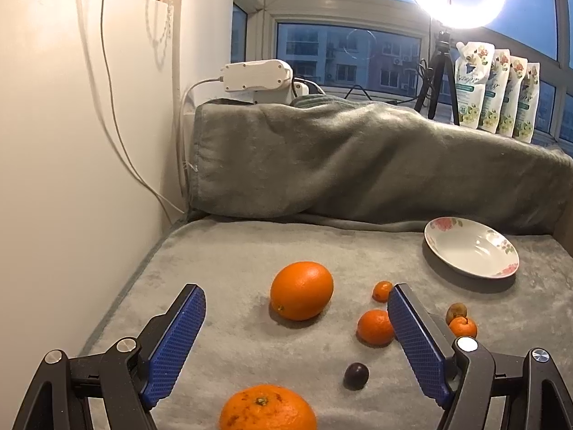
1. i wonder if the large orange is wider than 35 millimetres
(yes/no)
Yes
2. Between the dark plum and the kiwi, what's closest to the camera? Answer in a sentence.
The dark plum and the kiwi differ in depth, and the closer of them is the dark plum.
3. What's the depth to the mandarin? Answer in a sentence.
The mandarin sits 145 millimetres from the camera.
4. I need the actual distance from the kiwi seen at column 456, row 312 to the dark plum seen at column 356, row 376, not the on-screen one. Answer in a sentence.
The vector from the kiwi to the dark plum has a length of 152 millimetres.
